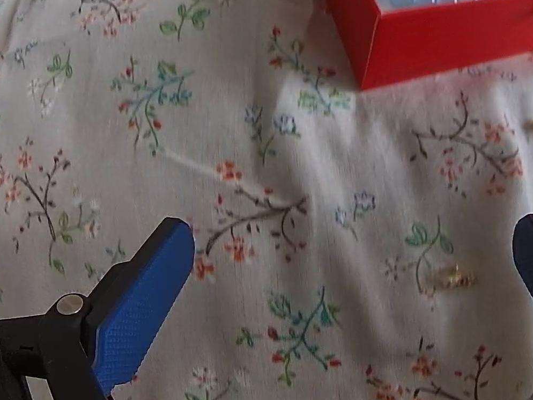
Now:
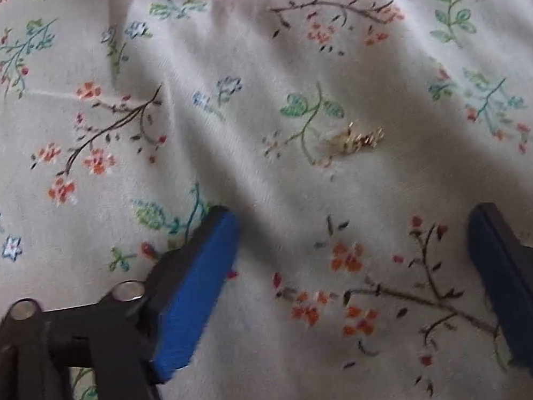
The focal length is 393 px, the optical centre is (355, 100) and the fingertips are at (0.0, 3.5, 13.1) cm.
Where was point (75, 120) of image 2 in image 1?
[215, 200]
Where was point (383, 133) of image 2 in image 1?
[478, 276]
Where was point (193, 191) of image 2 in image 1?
[319, 293]
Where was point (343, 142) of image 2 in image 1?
[448, 279]
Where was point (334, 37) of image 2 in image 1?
[462, 177]
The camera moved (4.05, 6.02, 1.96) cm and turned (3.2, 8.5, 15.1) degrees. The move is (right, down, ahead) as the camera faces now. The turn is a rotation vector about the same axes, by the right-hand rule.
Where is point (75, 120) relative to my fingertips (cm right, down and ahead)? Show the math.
In image 1: (215, 200)
Lens distortion: noticeable, but triangulation still works here
Without the rotation = (215, 200) rotated by (-3.2, -8.5, -15.1) degrees = (180, 275)
Shift in y = 275 - 120 = 155 px
Pixels from centre = 275 - 100 = 175 px
Depth = (focal length * move down - pixels from centre * move ahead) / shift = (393 * 6.02 - 175 * 1.96) / 155 = (2365.86 - 343) / 155 = 2022.86 / 155 = 13.1 cm
Right of the camera ≈ -11.5 cm
Down from the camera ≈ 0.8 cm
From the fingertips = (right, down, depth) - fingertips = (-11.5, 0.8, 13.1) - (0.0, 3.5, 13.1) = (-11.5, -2.7, 0.0) cm
Between the fingers? no
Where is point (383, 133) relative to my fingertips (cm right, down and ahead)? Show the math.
In image 1: (478, 276)
Lens distortion: too large to triangulate
Estimated depth ≈ 13.8 cm
Right of the camera = (x - centre x) * depth / focal length = (383 - 355) * 13.8 / 393 = 1.0 cm
Down from the camera = (y - centre y) * depth / focal length = (133 - 100) * 13.8 / 393 = 1.2 cm
From the fingertips = (right, down, depth) - fingertips = (1.0, 1.2, 13.8) - (0.0, 3.5, 13.1) = (1.0, -2.3, 0.7) cm
Between the fingers? no
